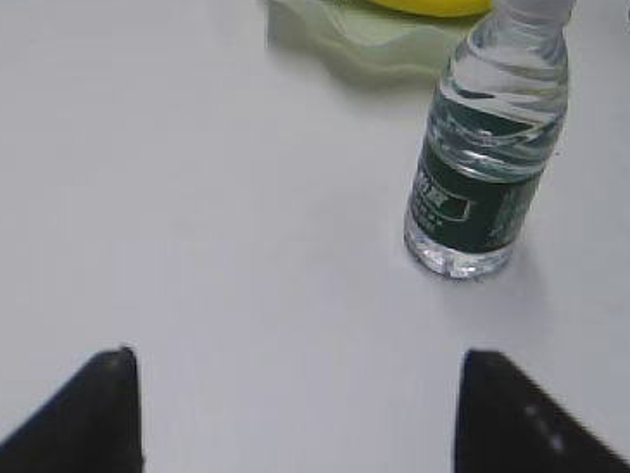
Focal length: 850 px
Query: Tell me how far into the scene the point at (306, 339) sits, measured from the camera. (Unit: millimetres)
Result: 410 millimeters, roughly.
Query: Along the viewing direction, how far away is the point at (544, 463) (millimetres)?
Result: Depth: 89 millimeters.
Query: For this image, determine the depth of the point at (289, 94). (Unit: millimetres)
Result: Its depth is about 523 millimeters.
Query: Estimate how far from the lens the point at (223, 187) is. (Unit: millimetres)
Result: Roughly 469 millimeters.
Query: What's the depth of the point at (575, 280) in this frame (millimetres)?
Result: Around 448 millimeters.
